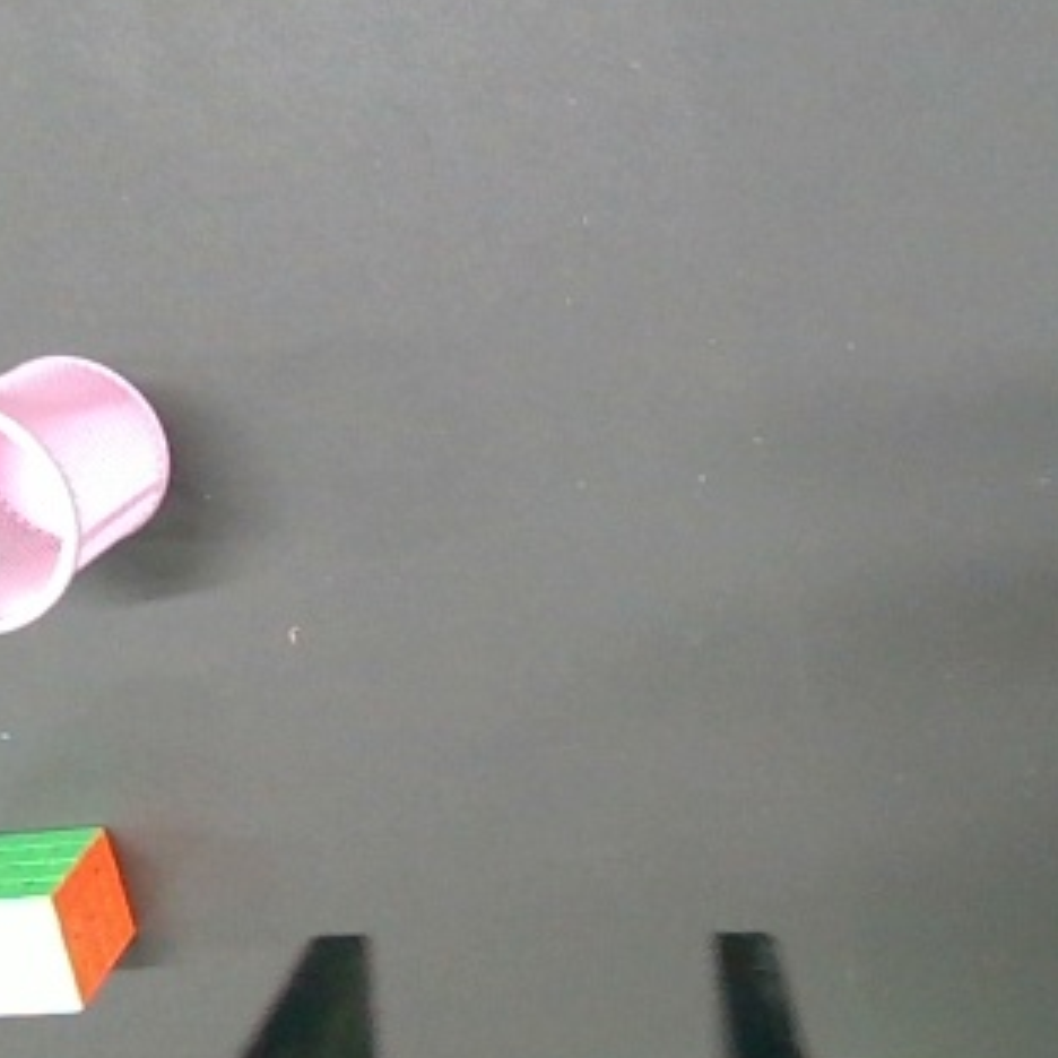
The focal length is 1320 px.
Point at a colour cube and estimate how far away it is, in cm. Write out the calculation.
Position in the image: (28, 920)
Edge pixels: (19, 836), (40, 1014)
Span in the image = √((40 - 19)² + (1014 - 836)²) = 179 px
Real span ≈ 8.1 cm
Distance = focal length · real span / span in the image = 1320 · 8.1 / 179 = 59.7 cm
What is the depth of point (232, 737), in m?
0.60
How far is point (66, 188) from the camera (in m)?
0.52
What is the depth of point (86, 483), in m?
0.48
